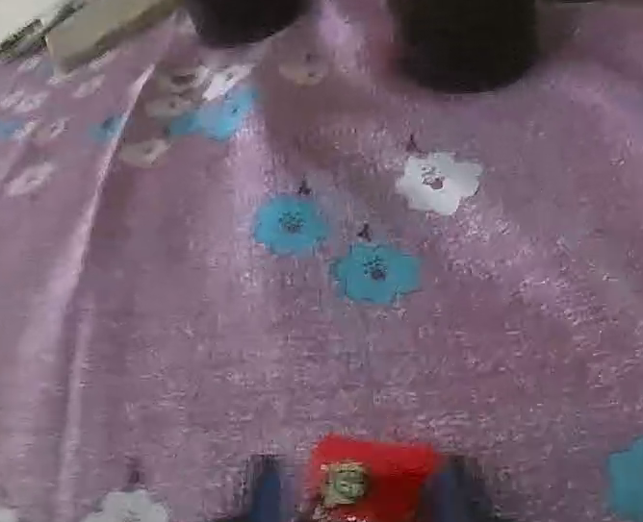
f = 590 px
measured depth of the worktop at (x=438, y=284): 0.158 m.
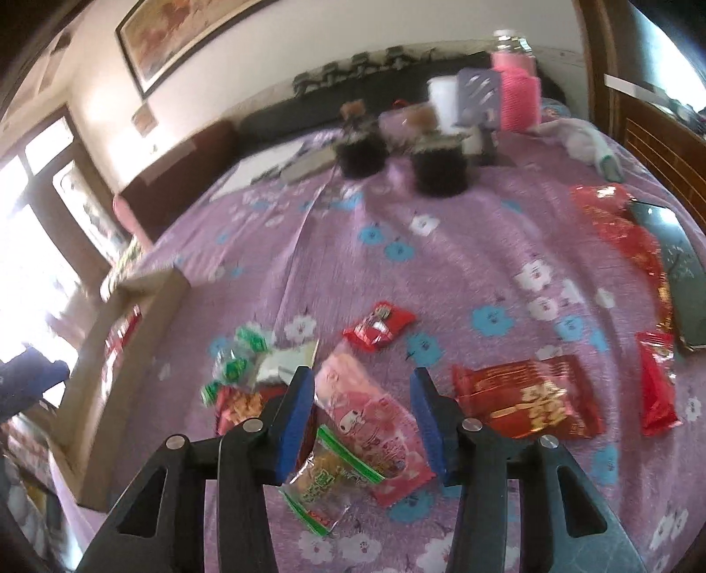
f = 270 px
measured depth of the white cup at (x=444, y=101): 0.256 m.
